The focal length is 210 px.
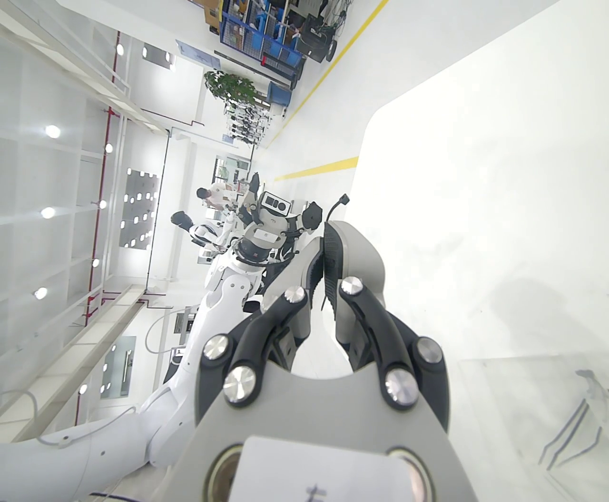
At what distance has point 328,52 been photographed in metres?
3.106

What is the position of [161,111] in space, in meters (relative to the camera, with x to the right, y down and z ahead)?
(-4.283, -3.277, 5.627)

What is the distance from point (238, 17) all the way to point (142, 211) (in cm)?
547.2

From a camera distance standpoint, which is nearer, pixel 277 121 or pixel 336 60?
pixel 336 60

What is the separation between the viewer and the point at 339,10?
9.569 feet

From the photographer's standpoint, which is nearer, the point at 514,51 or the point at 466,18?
the point at 514,51

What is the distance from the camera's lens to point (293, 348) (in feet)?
0.281

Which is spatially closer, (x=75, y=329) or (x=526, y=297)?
(x=526, y=297)

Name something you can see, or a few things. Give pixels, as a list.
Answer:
- tie [338,203]

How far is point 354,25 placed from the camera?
2.472 m

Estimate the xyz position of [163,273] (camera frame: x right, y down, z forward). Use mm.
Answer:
(-4858, 1171, 6441)

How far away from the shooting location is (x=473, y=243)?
0.272 m

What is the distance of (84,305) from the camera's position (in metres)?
5.278

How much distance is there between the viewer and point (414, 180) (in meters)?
0.382

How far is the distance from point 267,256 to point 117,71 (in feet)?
24.200

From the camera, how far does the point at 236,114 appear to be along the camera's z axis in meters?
5.574

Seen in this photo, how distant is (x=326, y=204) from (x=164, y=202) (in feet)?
20.573

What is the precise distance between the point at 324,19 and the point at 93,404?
882.5 centimetres
